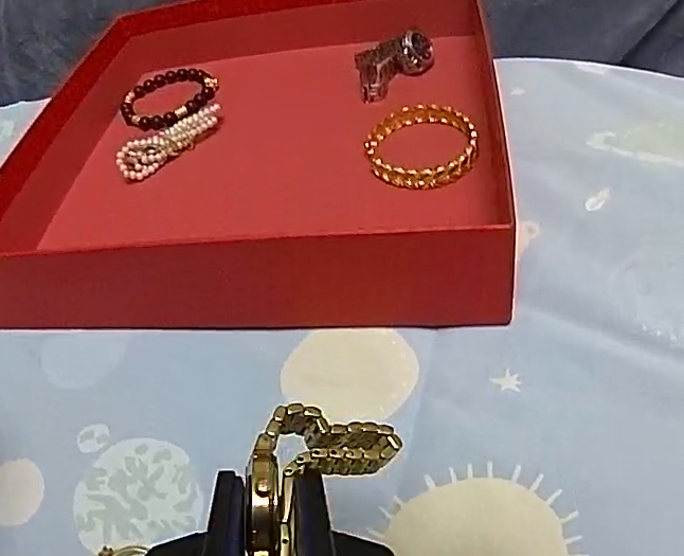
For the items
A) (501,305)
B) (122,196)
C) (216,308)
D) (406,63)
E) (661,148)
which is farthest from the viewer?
(406,63)

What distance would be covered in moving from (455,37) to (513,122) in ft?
0.345

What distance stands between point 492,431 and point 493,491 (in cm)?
2.2

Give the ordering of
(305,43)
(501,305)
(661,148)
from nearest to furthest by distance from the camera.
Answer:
(501,305) < (661,148) < (305,43)

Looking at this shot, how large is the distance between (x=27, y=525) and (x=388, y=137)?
250 millimetres

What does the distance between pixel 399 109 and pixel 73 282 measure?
0.198m

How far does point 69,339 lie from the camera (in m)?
0.273

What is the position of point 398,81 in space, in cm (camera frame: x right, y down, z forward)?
(3.5, -11.6, 37.3)

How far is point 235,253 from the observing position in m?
0.228

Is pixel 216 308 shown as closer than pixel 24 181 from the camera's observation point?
Yes

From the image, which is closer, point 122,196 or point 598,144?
point 598,144

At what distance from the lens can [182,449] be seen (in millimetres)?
227

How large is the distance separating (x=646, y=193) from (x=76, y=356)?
26.6 cm

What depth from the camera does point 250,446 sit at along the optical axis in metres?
0.224

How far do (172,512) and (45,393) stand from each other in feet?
0.287

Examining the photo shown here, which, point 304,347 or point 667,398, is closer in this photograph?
point 667,398

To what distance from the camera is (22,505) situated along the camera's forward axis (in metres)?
0.217

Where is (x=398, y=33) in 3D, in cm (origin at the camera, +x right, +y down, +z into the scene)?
(3.9, -15.8, 40.2)

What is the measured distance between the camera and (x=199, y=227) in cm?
31.2

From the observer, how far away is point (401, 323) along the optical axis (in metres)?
0.246

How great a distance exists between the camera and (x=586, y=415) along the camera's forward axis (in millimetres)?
211

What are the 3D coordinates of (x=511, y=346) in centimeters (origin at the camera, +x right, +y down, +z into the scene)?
(6.3, 2.5, 23.5)

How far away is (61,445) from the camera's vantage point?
0.235m
